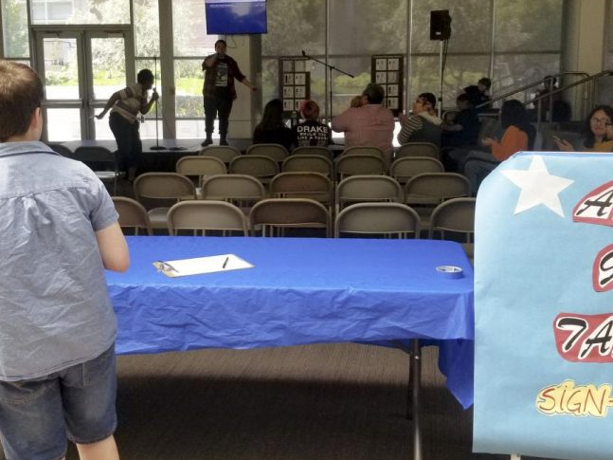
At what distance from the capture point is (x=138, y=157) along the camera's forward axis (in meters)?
9.91

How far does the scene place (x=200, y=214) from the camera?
4.52 metres

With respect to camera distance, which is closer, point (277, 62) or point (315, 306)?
point (315, 306)

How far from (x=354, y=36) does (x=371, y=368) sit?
12.3m

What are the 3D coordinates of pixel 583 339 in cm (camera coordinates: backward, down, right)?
(-232, 32, 82)

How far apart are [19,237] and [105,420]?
0.56 metres

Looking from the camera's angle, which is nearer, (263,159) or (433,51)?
(263,159)

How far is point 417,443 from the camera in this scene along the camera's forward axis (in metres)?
2.66

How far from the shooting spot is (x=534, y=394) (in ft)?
7.77

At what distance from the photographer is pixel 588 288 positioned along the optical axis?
7.53 feet

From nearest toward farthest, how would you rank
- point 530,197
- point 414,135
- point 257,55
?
point 530,197 → point 414,135 → point 257,55

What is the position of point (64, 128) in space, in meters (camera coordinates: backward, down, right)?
(-15.70, -2.12, -5.05)

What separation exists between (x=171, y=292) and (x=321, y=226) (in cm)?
238

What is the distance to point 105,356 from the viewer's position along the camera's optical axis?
191 cm

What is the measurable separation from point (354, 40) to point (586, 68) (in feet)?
14.4

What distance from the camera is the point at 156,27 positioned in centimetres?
1523

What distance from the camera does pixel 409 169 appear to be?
672 cm

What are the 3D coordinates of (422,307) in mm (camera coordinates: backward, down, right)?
(-2463, 245, 366)

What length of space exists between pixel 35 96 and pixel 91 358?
64 centimetres

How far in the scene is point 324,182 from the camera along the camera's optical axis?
19.3 feet

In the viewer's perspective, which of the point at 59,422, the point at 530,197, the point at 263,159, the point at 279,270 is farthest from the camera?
the point at 263,159

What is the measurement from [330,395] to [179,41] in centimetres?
1283

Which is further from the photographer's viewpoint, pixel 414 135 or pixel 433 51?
pixel 433 51
